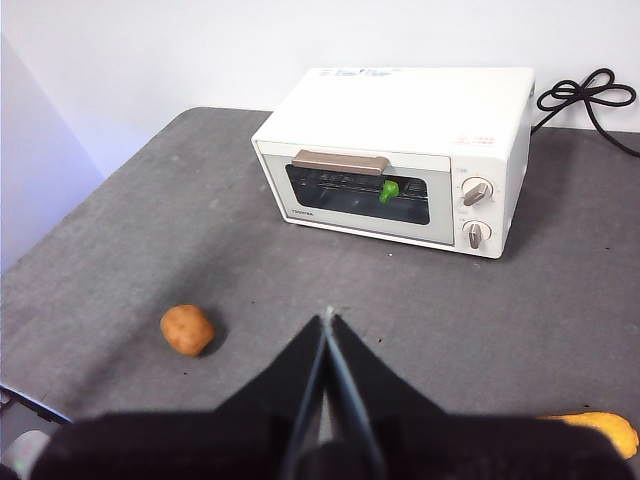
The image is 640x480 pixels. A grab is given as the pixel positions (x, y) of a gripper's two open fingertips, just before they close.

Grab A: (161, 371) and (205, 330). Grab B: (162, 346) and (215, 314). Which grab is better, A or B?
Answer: B

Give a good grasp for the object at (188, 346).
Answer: [[166, 351], [213, 314]]

